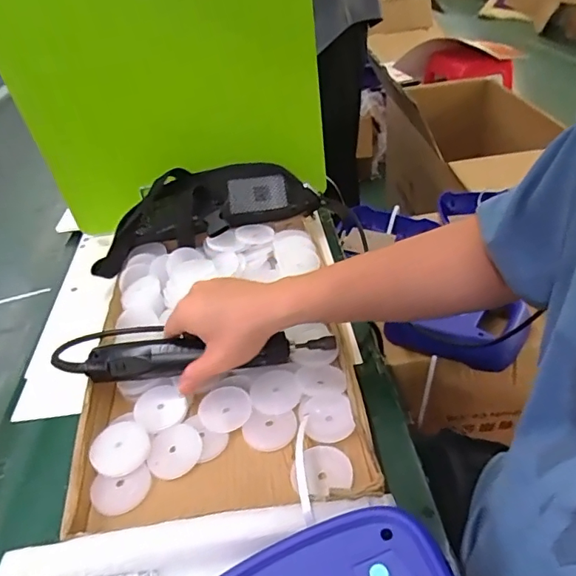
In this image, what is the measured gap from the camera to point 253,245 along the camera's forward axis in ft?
2.09

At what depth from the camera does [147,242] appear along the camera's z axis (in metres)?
0.64

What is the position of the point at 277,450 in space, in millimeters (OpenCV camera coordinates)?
(-9, 147, 440)

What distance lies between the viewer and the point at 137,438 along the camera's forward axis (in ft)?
1.49

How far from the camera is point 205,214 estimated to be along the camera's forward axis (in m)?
0.64

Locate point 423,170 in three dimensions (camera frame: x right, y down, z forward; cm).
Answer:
(47.6, -41.3, 171.1)

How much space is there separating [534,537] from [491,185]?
1234 millimetres

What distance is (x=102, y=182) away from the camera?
786 millimetres

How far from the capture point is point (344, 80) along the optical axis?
1282mm

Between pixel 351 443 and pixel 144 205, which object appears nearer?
pixel 351 443

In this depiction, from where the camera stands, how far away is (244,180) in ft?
2.24

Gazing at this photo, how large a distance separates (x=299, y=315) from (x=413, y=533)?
0.20 metres

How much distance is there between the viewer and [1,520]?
426mm

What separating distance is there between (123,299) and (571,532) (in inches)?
19.66

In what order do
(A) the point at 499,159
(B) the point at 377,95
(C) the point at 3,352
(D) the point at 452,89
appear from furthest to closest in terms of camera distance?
(B) the point at 377,95 → (D) the point at 452,89 → (A) the point at 499,159 → (C) the point at 3,352

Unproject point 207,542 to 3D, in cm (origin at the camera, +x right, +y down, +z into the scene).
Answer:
(-5.7, 18.1, 34.7)

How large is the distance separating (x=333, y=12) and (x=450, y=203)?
2.036ft

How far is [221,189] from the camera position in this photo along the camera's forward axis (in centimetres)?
68.0

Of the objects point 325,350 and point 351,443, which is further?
point 325,350

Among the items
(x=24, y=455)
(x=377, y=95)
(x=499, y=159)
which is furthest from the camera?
(x=377, y=95)

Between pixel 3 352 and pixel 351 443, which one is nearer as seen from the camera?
pixel 351 443

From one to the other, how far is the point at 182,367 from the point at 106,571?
0.19m

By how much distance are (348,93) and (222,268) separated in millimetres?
902
